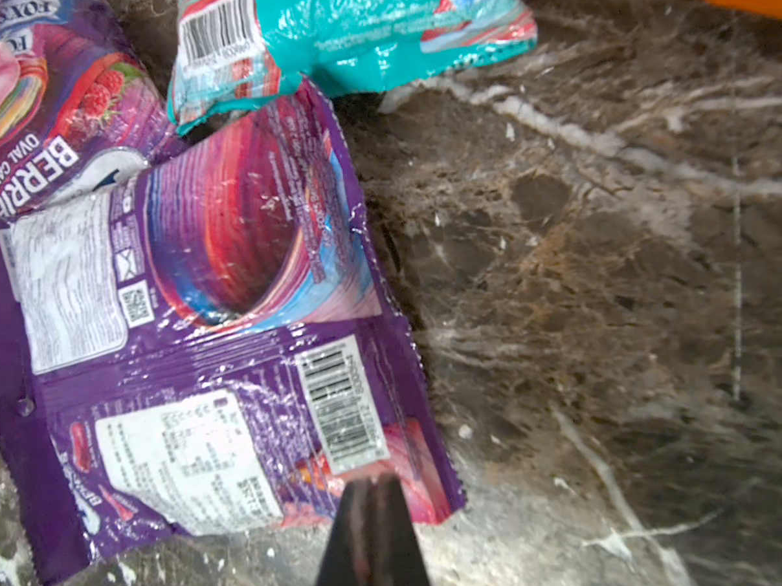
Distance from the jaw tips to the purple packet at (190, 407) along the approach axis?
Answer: 36 mm
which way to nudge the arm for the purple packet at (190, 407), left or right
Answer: left
